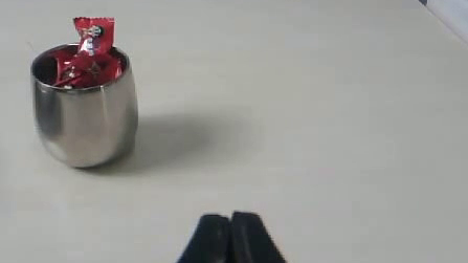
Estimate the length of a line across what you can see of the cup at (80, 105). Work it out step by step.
Physical size: about 6.9 cm
Opposite edges: (33, 108), (136, 102)
Size in pixels = sqrt((136 - 33)^2 + (108 - 102)^2) = 103 px
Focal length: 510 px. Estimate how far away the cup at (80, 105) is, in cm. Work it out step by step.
Distance from the camera = focal length * physical size / size in pixels = 510 * 6.9 / 103 = 34.2 cm
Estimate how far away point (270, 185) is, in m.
0.386
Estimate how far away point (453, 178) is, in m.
0.405
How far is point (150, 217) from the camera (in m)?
0.354
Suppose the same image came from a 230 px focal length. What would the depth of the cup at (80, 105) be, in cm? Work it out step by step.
Distance from the camera = focal length * physical size / size in pixels = 230 * 6.9 / 103 = 15.4 cm
